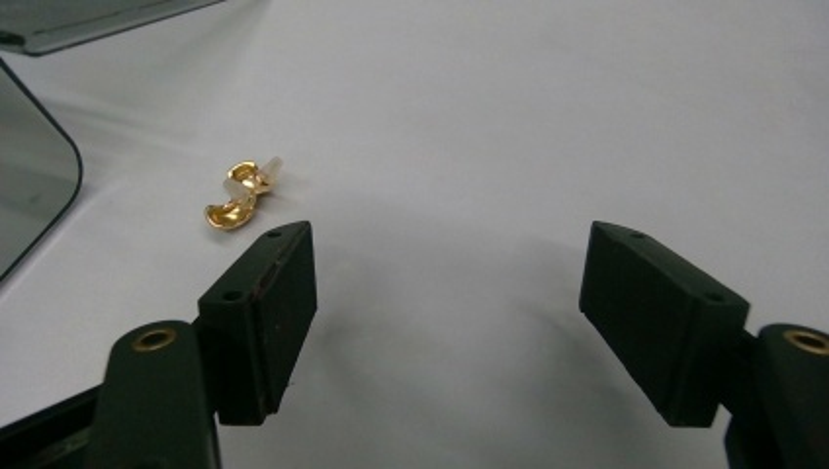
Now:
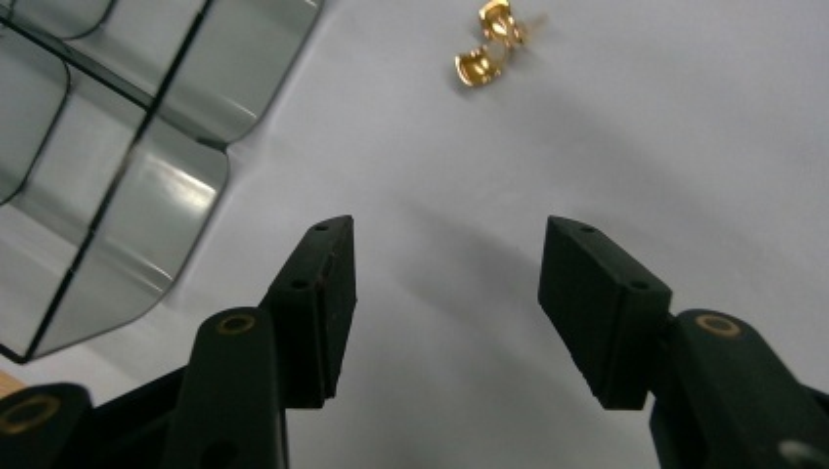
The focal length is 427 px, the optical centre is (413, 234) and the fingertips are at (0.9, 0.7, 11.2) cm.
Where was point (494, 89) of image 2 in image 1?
[248, 230]
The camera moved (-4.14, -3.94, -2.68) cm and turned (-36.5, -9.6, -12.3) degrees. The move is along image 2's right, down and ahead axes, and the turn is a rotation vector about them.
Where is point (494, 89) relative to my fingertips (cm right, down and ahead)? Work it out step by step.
Match in image 1: (248, 230)
Lens distortion: small
With the camera's turn undone = (248, 230) rotated by (36.5, 9.6, 12.3) degrees = (334, -117)
Shift in y = -117 − 89 = -206 px
Pixels from centre = -117 − 234 = -351 px
Depth = (focal length × move down − pixels from centre × move ahead) / shift = (427 × (-3.94) − (-351) × (-2.68)) / (-206) = (-1682.38 − 940.68) / (-206) = -2623.06 / (-206) = 12.7 cm
Right of the camera = (x − centre x) × depth / focal length = (494 − 413) × 12.7 / 427 = 2.4 cm
Down from the camera = (y − centre y) × depth / focal length = (89 − 234) × 12.7 / 427 = -4.3 cm
Offset = (right, down, depth) − fingertips = (2.4, -4.3, 12.7) − (0.9, 0.7, 11.2) = (1.5, -5.0, 1.5) cm
Between the fingers? no
